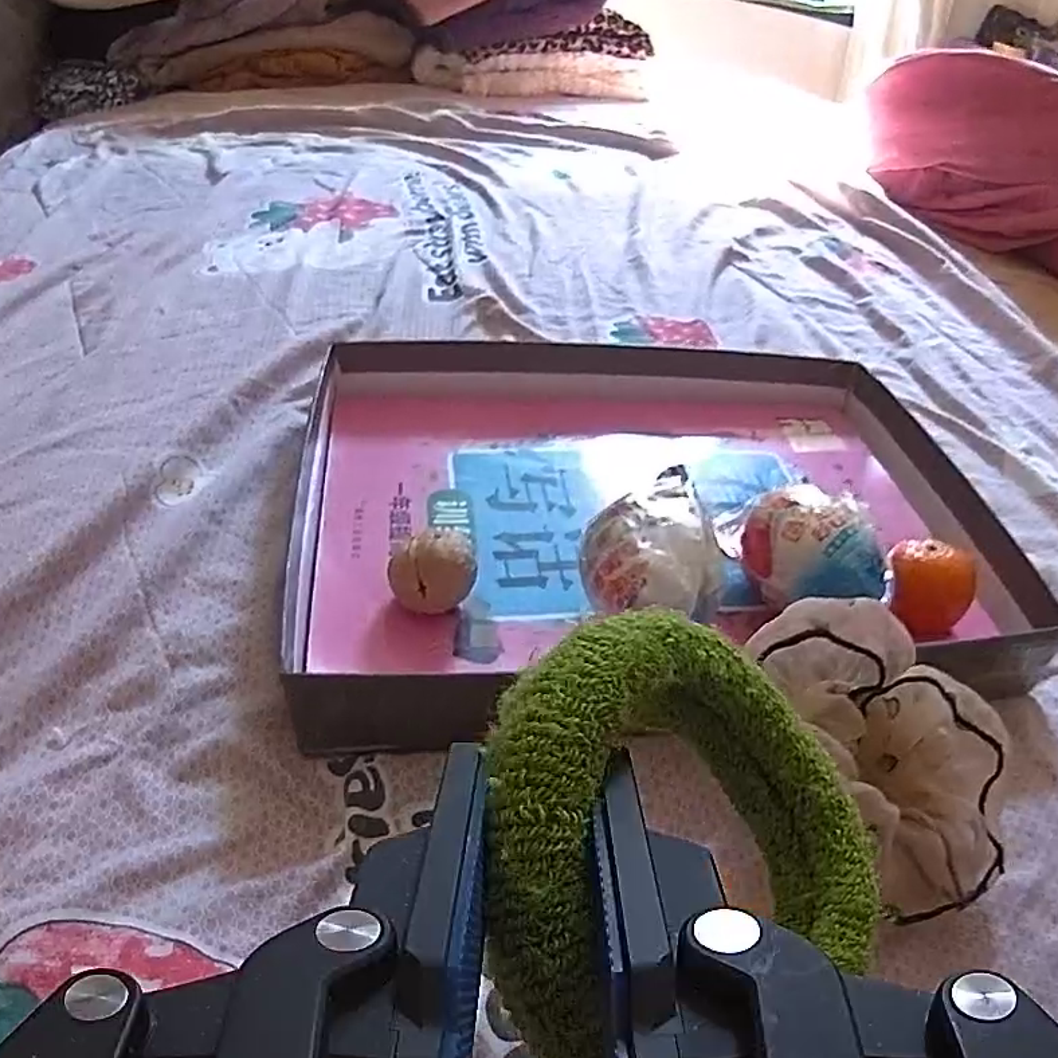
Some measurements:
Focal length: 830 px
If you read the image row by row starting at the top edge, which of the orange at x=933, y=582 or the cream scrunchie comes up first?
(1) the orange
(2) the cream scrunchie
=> 1
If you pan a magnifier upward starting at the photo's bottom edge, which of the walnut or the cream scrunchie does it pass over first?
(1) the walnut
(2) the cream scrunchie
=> 2
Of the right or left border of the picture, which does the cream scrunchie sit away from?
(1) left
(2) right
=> 1
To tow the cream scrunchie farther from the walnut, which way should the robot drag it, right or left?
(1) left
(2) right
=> 2
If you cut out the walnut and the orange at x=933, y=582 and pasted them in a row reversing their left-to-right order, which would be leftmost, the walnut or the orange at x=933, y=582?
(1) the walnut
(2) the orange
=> 2
